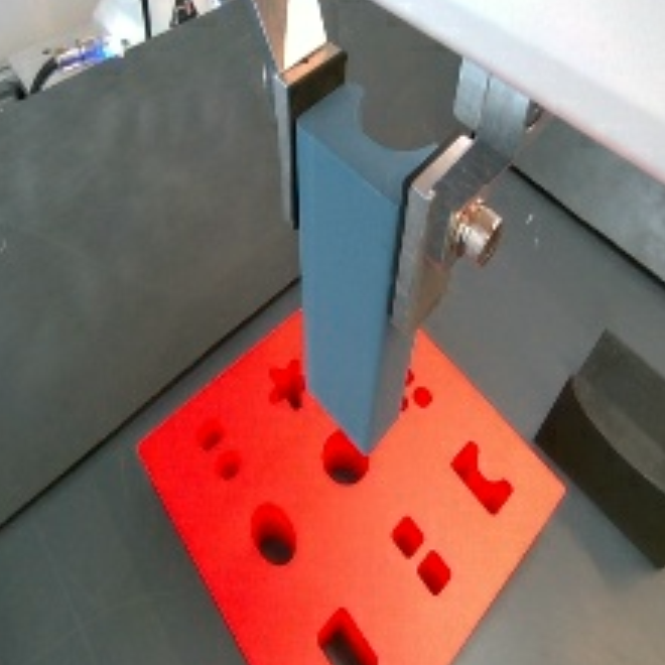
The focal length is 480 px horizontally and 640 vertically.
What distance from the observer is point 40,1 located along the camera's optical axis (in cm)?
64.3

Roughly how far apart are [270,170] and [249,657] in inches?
12.88

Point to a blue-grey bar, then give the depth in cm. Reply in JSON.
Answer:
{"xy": [349, 273], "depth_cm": 14.5}

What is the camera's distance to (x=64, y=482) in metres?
0.382

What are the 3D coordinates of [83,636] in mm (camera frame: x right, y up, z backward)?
(-177, -162, -328)

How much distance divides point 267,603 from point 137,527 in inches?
5.22

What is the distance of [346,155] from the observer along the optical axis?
12.6cm

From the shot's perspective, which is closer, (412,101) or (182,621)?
(182,621)

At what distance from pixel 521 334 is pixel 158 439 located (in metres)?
0.349

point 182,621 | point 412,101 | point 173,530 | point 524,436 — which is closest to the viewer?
point 182,621

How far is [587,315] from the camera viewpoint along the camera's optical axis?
0.494 metres

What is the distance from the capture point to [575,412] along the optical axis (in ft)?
1.212

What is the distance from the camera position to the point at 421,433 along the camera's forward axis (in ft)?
1.187

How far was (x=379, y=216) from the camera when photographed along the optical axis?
123 mm

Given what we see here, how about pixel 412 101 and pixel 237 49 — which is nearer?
pixel 237 49

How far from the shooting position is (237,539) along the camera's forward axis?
12.48 inches

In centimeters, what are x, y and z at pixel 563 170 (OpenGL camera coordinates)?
(27.6, 14.5, -56.6)

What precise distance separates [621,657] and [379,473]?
0.661 feet
